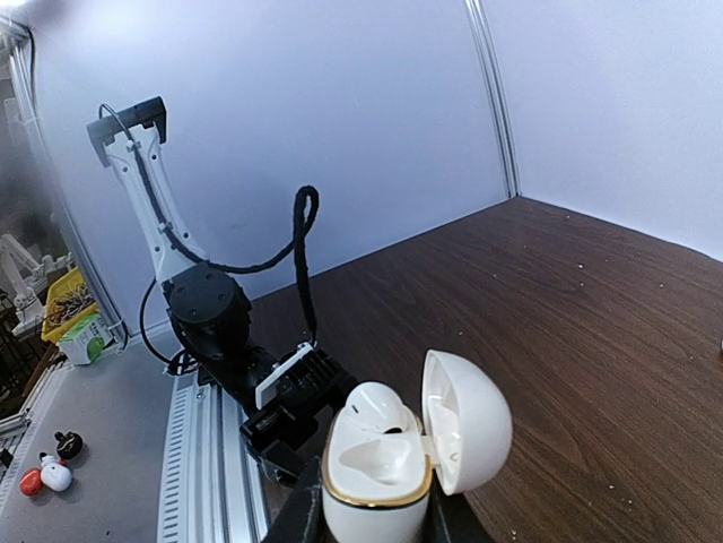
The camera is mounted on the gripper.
measured distance the point at (34, 310) to the charging case located at (383, 458):
146cm.
the point at (121, 120) → the point at (602, 119) length:
77cm.
nearer to lens (the charging case located at (383, 458) / the point at (121, 120)):
The charging case located at (383, 458).
